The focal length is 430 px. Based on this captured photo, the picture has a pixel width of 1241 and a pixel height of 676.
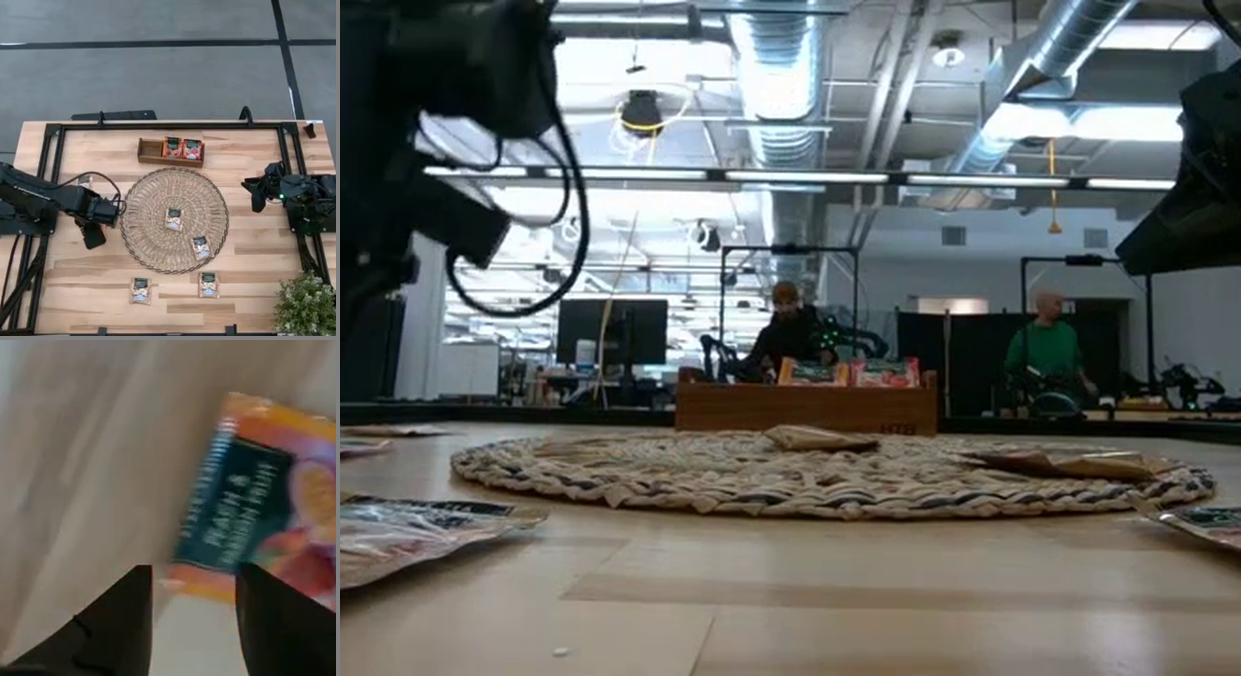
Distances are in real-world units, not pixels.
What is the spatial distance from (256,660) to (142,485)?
6.6cm

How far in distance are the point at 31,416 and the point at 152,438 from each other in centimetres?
3.6

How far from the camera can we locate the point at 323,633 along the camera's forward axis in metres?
0.07

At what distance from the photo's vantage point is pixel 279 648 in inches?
3.06

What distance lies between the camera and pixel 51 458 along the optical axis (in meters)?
0.13

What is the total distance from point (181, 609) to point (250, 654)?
6.3 cm

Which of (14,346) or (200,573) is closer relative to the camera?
(14,346)

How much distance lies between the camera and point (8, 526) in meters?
0.14

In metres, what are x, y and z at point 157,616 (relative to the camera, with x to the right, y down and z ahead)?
(-0.004, 0.039, 0.156)

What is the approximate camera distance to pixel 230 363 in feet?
0.39

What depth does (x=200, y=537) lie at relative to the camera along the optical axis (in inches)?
5.41

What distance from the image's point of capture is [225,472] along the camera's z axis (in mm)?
128

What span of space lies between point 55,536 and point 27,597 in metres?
0.03

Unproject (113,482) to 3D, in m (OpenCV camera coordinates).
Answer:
(-0.017, -0.008, 0.136)

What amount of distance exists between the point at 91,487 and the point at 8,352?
46 millimetres

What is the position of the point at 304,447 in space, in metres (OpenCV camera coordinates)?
(0.039, -0.017, 0.125)

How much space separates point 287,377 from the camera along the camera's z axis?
120mm

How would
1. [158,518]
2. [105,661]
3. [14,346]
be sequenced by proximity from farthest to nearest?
[158,518]
[14,346]
[105,661]

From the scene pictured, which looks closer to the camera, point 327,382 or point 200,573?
point 327,382

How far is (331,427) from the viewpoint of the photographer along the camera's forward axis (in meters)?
0.12

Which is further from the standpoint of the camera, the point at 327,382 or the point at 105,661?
the point at 327,382

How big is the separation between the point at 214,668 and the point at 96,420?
0.337 feet

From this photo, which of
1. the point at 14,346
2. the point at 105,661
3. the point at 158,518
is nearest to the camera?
the point at 105,661
